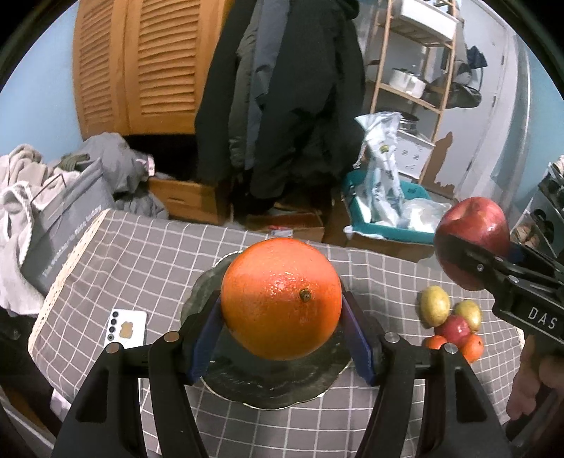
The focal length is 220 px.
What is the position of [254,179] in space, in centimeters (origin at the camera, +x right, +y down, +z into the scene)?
(-7.0, -15.8, 57.1)

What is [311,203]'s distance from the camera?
3.038 ft

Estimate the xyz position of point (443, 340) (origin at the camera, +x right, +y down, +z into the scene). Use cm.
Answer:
(28.5, 18.0, 26.6)

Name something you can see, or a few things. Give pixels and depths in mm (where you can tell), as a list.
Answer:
- dark round plate (275,384)
- white phone (127,328): 259 mm
- grey bag (67,226)
- apple (480,221)
- wooden shelf (409,98): 562 mm

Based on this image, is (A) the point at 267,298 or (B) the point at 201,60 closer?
(A) the point at 267,298

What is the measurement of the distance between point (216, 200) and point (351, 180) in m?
0.51

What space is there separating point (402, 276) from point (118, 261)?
22.55 inches

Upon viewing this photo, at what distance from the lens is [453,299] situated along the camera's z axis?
14.40 inches

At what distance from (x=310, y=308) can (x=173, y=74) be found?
29.61 inches

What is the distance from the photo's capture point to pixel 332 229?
0.72 metres

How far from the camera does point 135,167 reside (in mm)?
615

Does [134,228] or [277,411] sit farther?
[134,228]

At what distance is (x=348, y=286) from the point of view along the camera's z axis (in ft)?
1.15

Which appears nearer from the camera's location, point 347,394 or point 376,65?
point 347,394

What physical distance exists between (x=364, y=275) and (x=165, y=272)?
0.36m

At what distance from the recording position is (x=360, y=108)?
1.682 feet

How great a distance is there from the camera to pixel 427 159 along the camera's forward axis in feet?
2.19

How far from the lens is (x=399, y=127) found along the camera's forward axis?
711 millimetres
